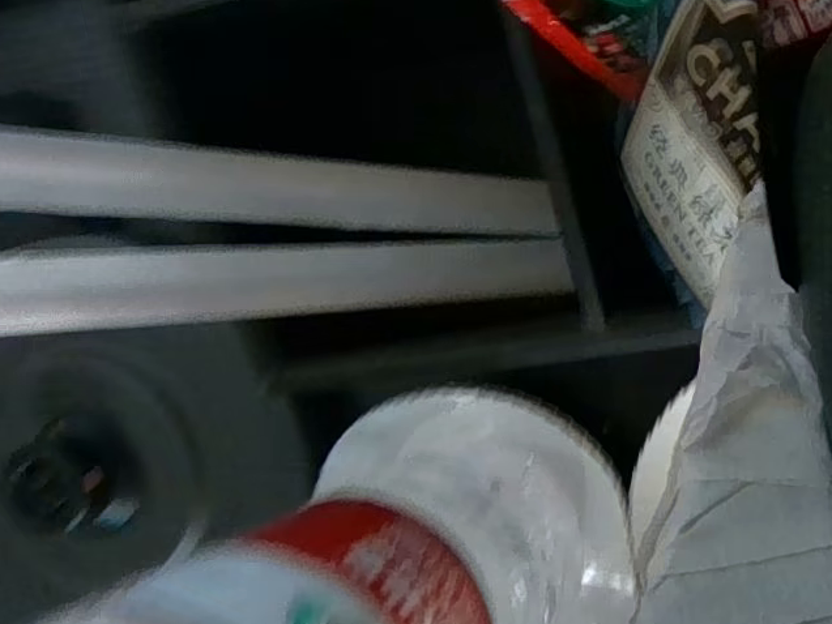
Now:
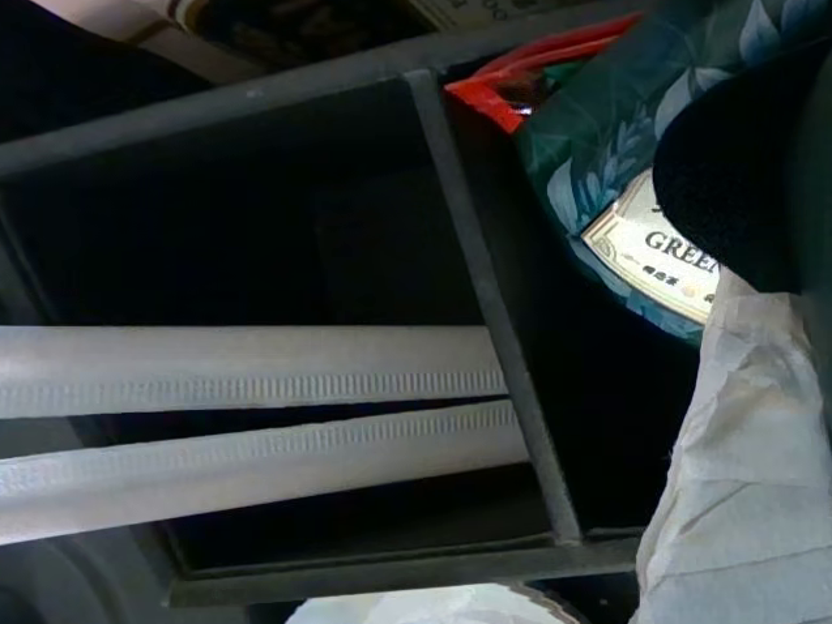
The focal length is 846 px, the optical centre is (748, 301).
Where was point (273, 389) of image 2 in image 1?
[353, 213]
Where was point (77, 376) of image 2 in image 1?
[205, 186]
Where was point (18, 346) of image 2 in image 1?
[161, 160]
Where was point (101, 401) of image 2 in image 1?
[218, 213]
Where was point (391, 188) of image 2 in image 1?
[435, 71]
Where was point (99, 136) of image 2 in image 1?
out of view
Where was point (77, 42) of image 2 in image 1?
out of view
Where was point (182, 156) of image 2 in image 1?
[290, 13]
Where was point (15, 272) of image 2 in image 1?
[155, 99]
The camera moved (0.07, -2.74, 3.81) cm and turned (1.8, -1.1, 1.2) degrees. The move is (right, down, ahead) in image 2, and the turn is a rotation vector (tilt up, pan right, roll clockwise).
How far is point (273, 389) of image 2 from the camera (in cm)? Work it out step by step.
Match in image 1: (353, 213)
Lens distortion: small
With the camera's turn undone = (353, 213) rotated by (-1.8, 1.1, -1.2) degrees = (372, 248)
Parallax in y = 248 − 389 = -141 px
Pixels from centre = 248 − 301 = -53 px
Depth = (focal length × move down − pixels from centre × move ahead) / parallax = (846 × (-2.74) − (-53) × 3.81) / (-141) = (-2318.04 − (-201.93)) / (-141) = -2116.11 / (-141) = 15.0 cm
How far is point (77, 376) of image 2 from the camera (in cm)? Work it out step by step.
Match in image 1: (205, 186)
Lens distortion: small
With the camera's turn undone = (205, 186) rotated by (-1.8, 1.1, -1.2) degrees = (228, 225)
Parallax in x = 228 − 77 = 151 px
Pixels from centre = 228 − 748 = -520 px
Depth = (focal length × move right − pixels from centre × move ahead) / parallax = (846 × 0.07 − (-520) × 3.81) / 151 = (59.22 − (-1981.2)) / 151 = 2040.42 / 151 = 13.5 cm
